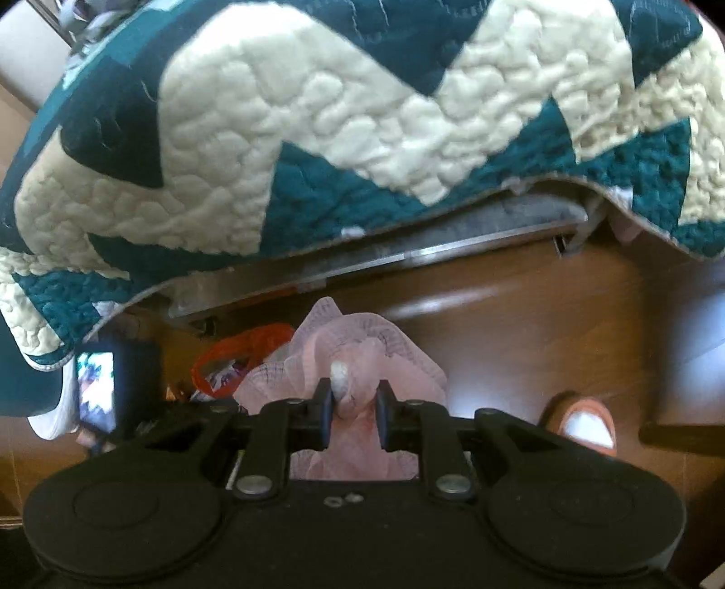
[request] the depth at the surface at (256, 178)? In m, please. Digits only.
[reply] 0.17
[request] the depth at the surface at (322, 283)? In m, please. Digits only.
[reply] 0.40
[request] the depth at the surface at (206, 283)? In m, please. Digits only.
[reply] 0.41
